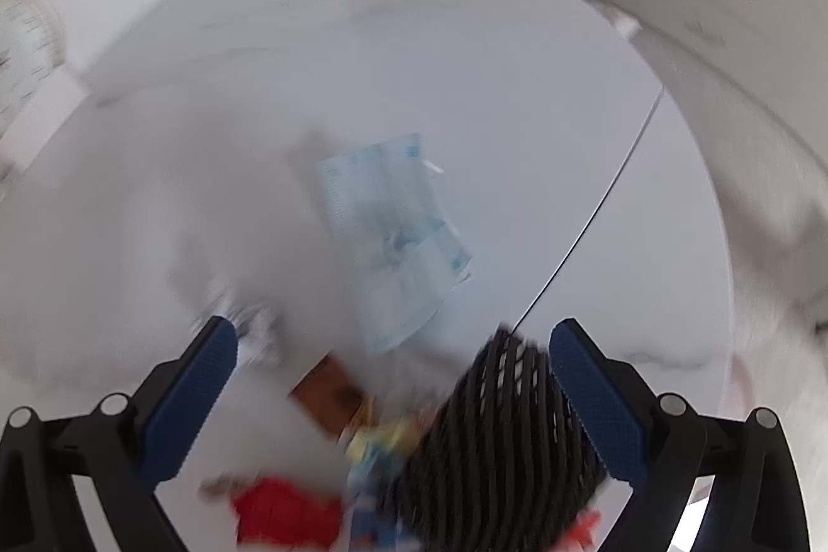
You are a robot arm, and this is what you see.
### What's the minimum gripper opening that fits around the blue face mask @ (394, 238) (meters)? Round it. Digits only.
0.08

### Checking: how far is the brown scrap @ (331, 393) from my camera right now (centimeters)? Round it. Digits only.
23

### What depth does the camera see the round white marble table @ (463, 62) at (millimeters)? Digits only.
356

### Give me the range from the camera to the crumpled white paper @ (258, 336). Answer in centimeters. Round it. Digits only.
27

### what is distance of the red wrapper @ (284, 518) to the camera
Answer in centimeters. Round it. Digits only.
17

